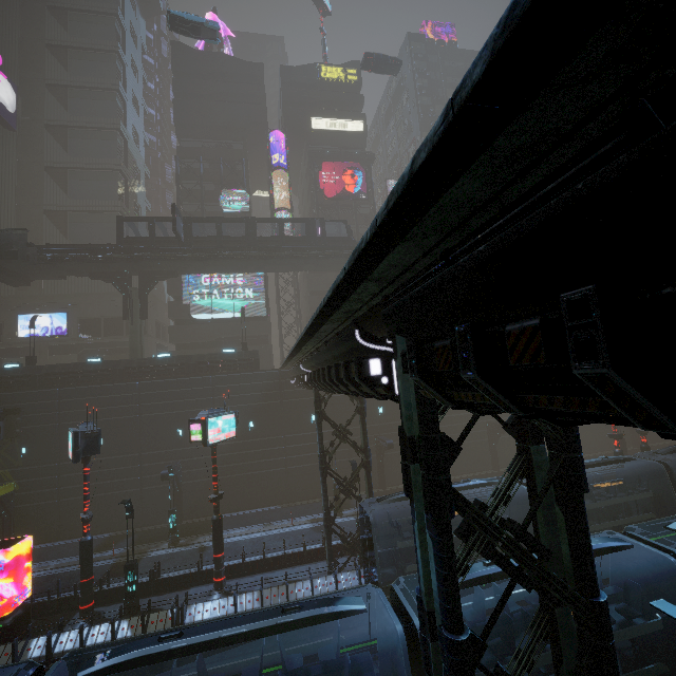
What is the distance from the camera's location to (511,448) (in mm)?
35500

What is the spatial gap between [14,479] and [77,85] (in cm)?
5084

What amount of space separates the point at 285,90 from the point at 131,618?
57.3 meters

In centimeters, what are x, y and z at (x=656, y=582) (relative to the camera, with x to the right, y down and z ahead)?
(949, 729, 1007)

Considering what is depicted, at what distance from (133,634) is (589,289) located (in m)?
21.4

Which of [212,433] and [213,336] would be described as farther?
[213,336]

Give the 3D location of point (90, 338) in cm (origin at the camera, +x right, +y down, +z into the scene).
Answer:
(-3101, 7, 4231)

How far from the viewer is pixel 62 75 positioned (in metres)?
46.1

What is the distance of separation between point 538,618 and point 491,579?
2592 millimetres

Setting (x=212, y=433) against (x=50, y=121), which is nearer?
(x=212, y=433)

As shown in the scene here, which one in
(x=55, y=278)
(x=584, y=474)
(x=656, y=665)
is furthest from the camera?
(x=55, y=278)

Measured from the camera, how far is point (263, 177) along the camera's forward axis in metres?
58.7

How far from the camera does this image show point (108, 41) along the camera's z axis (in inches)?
1885

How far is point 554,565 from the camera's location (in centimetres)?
650

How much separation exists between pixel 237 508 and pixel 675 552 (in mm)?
28470

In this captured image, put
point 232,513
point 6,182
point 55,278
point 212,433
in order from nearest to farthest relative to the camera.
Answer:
point 212,433, point 232,513, point 55,278, point 6,182

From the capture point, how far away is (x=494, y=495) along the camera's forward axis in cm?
679

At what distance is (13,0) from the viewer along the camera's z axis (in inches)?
1813

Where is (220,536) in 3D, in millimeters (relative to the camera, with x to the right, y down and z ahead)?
(-6305, 10602, 18094)

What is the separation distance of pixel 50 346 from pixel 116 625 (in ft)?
126

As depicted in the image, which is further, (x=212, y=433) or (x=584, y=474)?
(x=212, y=433)

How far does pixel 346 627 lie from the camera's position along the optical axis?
15742 mm

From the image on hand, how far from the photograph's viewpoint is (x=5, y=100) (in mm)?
42281
